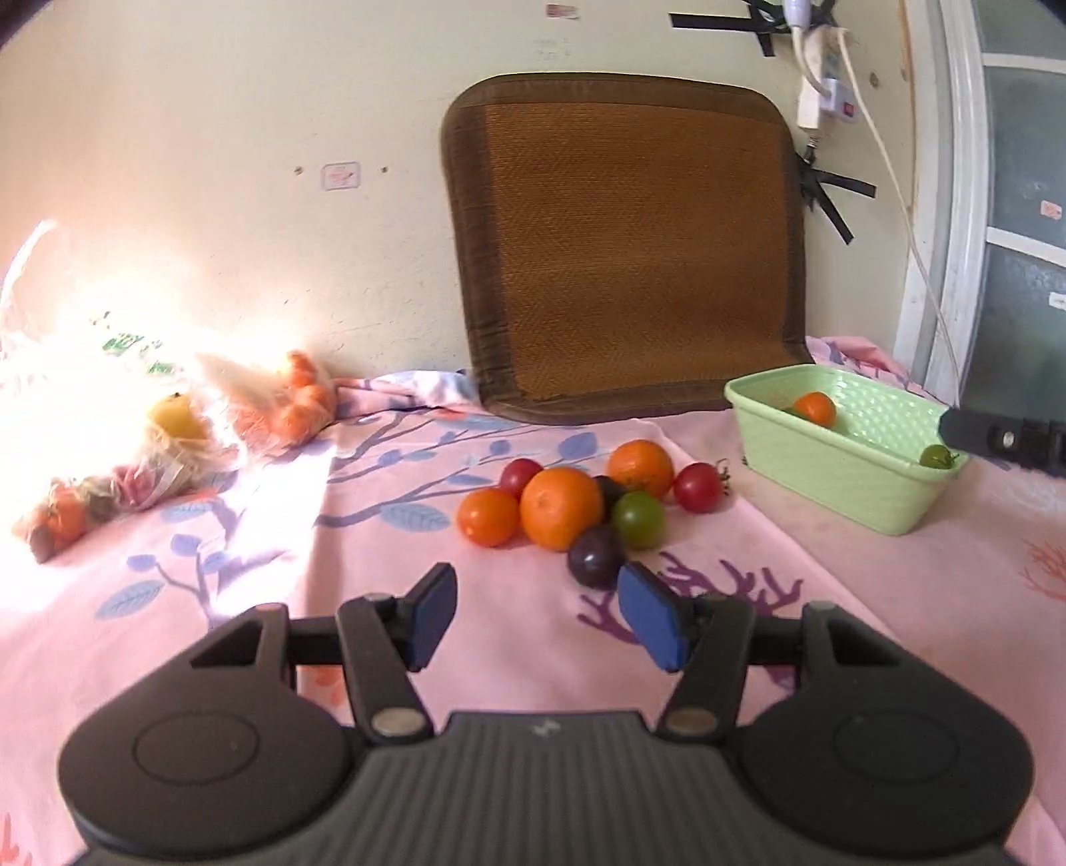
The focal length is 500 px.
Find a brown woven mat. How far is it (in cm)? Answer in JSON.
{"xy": [626, 240], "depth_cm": 43.1}
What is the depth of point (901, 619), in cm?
18.4
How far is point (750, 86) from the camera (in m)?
0.39
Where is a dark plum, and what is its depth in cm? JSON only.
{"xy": [596, 557], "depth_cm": 20.8}
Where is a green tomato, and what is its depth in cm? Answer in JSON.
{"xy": [936, 457], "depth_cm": 28.1}
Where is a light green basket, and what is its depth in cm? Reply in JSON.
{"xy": [833, 467], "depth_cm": 25.4}
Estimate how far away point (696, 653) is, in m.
0.08
